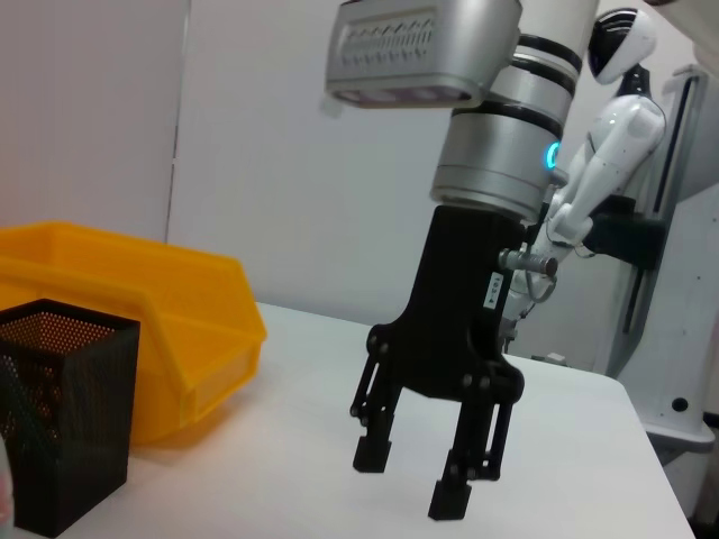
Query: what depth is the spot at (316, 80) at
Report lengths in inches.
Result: Its depth is about 34 inches.
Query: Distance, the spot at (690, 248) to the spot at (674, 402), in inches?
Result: Close to 19 inches.
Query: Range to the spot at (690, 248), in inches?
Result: 79 inches, roughly.
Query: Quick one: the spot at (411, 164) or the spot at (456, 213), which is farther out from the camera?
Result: the spot at (411, 164)
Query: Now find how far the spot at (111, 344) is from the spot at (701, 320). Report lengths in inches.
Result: Estimated: 80 inches.
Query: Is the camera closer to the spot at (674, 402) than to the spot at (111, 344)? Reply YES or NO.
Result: NO
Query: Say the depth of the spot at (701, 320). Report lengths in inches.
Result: Roughly 81 inches from the viewpoint.
